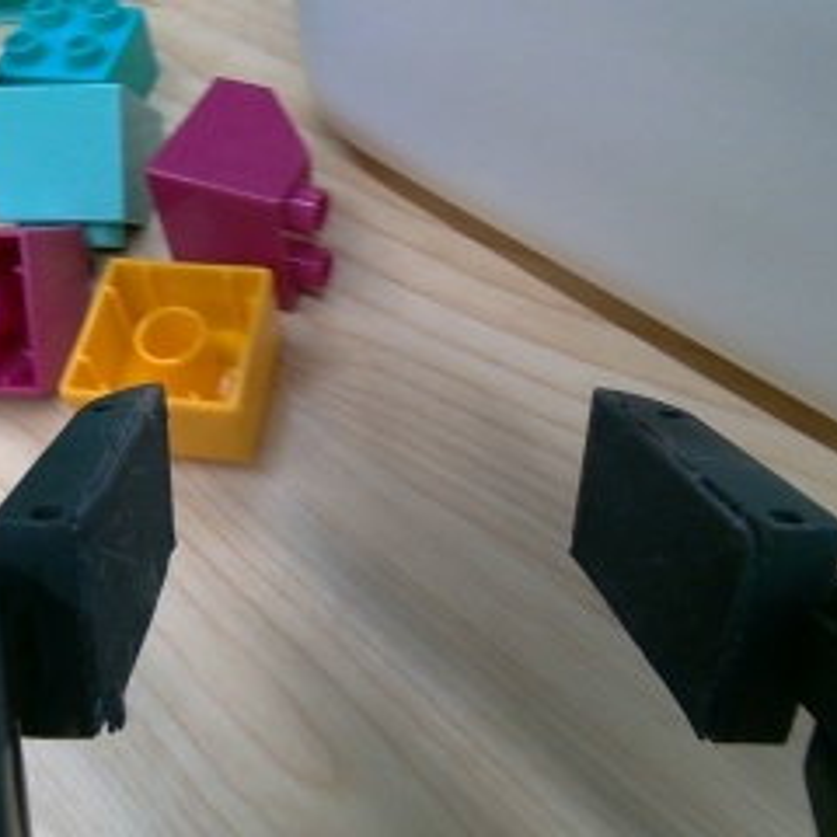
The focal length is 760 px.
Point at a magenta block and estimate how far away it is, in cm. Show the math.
Location: (238, 200)
Opposite edges: (195, 105), (288, 308)
Size in the image = √((288 - 195)² + (308 - 105)²) = 223 px
True size ≈ 4.5 cm
Distance = focal length · true size / size in the image = 760 · 4.5 / 223 = 15.3 cm
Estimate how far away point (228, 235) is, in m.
0.151
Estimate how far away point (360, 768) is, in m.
0.117
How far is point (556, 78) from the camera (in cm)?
12.2
